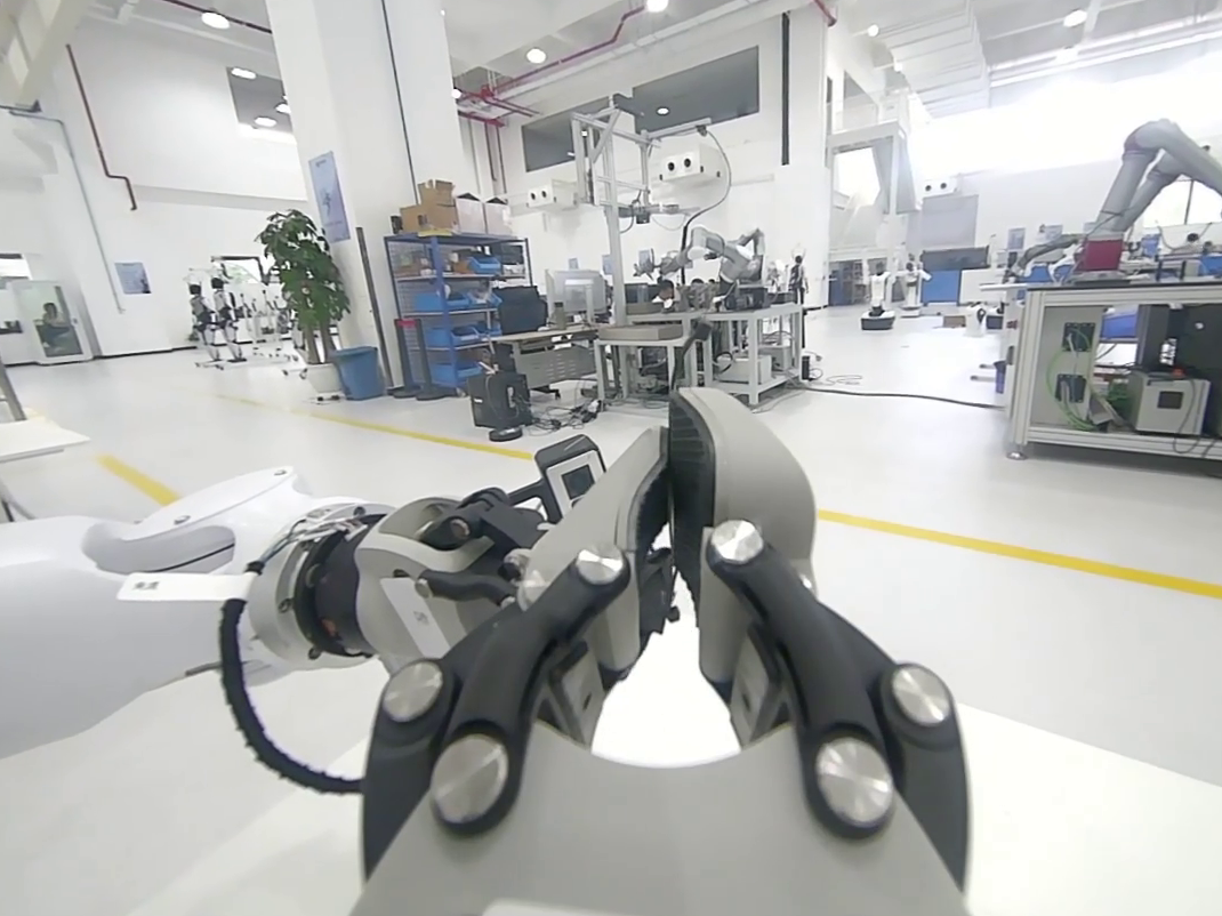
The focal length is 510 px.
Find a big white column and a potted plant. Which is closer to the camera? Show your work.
Big white column: at (355, 11), depth: about 360.8 cm
Potted plant: at (304, 267), depth: about 413.5 cm
Comparison: 360.8 < 413.5
Answer: big white column
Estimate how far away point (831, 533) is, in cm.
207.5
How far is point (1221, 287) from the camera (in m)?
2.269
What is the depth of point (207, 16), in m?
5.356
